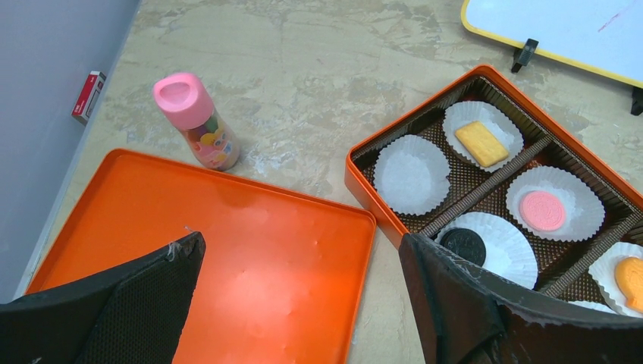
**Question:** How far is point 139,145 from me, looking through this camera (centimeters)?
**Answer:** 39.5

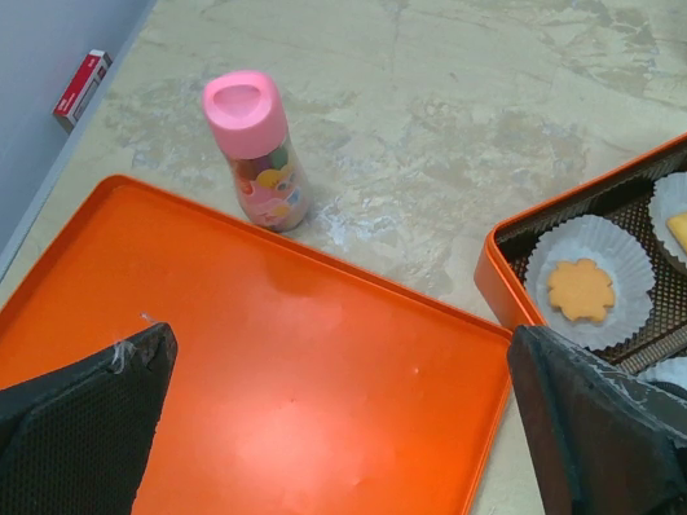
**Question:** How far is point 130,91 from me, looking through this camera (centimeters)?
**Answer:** 46.9

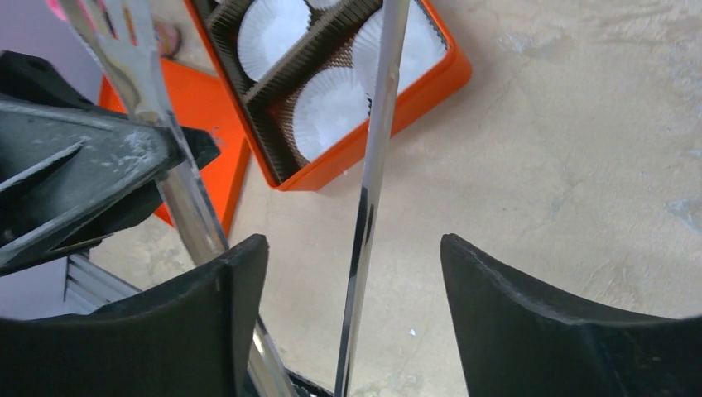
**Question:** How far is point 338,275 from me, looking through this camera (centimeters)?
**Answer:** 36.7

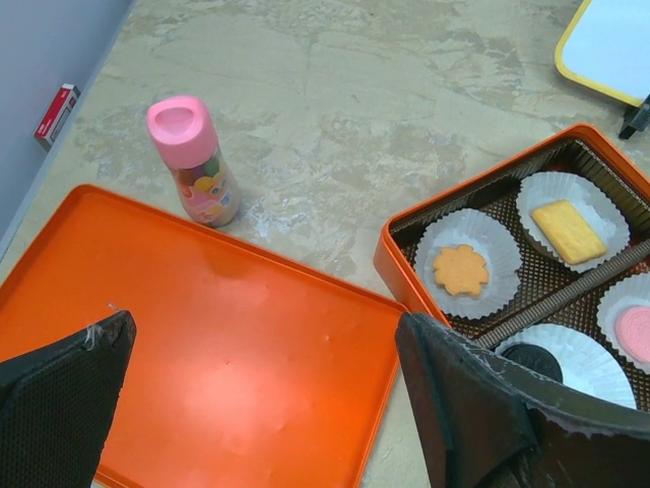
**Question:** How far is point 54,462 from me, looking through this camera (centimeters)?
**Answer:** 9.5

